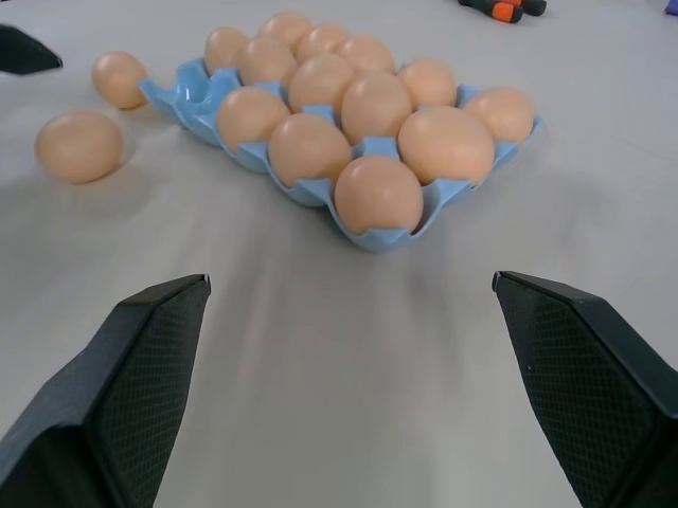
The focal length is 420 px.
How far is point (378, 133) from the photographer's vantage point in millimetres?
230

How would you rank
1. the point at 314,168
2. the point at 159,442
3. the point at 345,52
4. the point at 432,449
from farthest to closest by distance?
the point at 345,52, the point at 314,168, the point at 432,449, the point at 159,442

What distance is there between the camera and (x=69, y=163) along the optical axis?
0.239 meters

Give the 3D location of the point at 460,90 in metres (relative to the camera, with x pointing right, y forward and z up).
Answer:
(0.080, 0.262, 0.102)

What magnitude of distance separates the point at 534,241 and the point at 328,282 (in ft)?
0.358

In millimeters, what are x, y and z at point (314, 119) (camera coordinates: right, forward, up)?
(-10, 214, 68)

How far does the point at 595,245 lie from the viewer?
21.2 cm

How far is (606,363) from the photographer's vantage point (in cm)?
6.3

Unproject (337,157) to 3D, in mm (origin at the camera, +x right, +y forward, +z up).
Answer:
(2, 209, 48)

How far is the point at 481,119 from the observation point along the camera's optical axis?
22.9cm

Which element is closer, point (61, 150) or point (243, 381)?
point (243, 381)

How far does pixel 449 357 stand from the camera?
0.559 feet

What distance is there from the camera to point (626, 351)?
0.207 ft

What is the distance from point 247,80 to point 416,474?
0.251 meters

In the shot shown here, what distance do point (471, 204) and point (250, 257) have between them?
12.8 cm

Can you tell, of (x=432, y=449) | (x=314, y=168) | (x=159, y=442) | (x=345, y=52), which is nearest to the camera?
(x=159, y=442)

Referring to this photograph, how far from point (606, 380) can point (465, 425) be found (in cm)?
9.7

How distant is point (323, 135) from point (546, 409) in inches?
6.44

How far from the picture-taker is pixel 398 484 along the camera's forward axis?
13.7 cm

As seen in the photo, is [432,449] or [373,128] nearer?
[432,449]

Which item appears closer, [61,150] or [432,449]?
[432,449]

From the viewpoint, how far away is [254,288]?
0.658 feet

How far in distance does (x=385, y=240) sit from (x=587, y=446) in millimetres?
124
